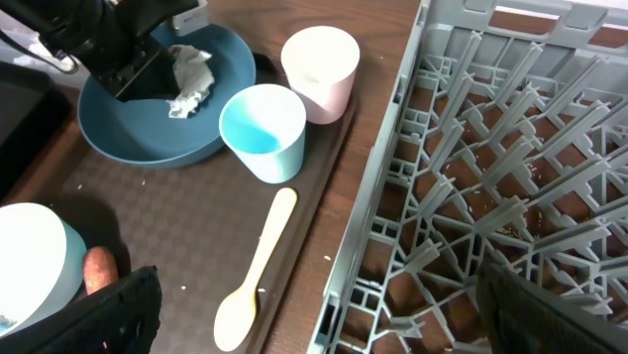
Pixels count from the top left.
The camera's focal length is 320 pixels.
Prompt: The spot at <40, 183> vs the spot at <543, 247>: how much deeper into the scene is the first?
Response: Around 8.6 cm

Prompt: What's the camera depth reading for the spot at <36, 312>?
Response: Around 27.2 cm

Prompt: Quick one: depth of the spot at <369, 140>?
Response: Around 36.3 cm

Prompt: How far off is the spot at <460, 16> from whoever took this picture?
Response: Around 34.0 cm

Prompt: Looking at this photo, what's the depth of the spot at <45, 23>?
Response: Around 23.7 cm

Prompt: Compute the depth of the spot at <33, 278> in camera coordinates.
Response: Around 32.1 cm

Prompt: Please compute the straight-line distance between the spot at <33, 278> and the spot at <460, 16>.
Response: Around 51.8 cm

